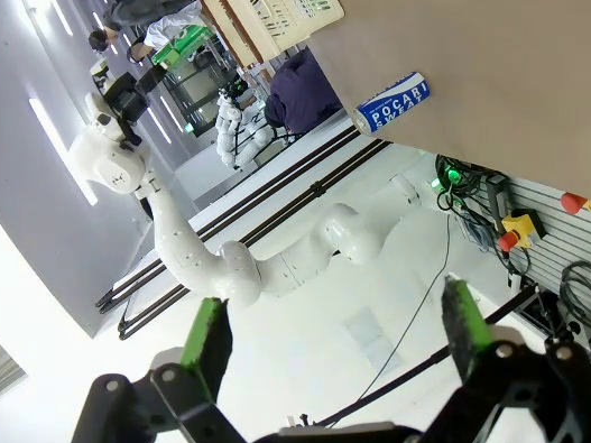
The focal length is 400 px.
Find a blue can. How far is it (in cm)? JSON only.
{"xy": [394, 103], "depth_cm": 66.1}
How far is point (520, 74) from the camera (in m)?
0.443
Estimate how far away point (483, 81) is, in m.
0.524
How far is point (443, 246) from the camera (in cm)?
148.5
